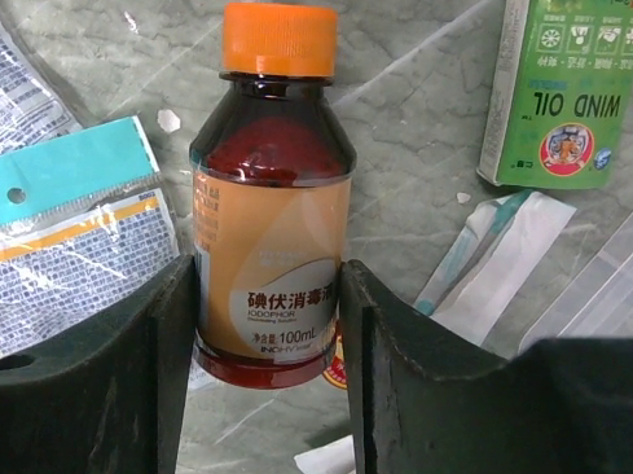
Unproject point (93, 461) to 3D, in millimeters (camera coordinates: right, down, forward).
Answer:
(-31, 31, 70)

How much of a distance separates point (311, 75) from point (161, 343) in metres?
0.069

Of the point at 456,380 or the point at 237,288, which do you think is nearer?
the point at 456,380

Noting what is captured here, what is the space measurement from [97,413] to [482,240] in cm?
13.3

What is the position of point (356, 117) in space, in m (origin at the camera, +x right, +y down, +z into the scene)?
(0.012, -0.037, 0.157)

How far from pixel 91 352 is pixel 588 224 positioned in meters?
0.160

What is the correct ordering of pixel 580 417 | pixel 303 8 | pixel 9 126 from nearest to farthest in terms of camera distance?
1. pixel 580 417
2. pixel 303 8
3. pixel 9 126

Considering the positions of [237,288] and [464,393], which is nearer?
[464,393]

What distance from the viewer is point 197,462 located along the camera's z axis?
206mm

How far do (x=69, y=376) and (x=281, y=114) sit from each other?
0.076 metres

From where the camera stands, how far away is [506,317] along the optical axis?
187 mm

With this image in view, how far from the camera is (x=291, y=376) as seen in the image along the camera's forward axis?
0.138 metres

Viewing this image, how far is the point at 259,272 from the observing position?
126 mm

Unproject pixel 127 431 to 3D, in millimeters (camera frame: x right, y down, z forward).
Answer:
(-31, 32, 84)

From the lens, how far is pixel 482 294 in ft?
0.577

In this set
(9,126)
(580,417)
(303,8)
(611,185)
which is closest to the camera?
(580,417)

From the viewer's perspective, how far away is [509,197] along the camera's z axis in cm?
15.9

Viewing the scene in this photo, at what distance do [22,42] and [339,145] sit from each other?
100 mm

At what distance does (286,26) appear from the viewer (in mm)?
112

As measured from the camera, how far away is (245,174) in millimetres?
118

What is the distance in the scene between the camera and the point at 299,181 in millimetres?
120

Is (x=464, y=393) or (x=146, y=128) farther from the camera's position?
(x=146, y=128)

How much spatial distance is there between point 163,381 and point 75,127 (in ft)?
0.284
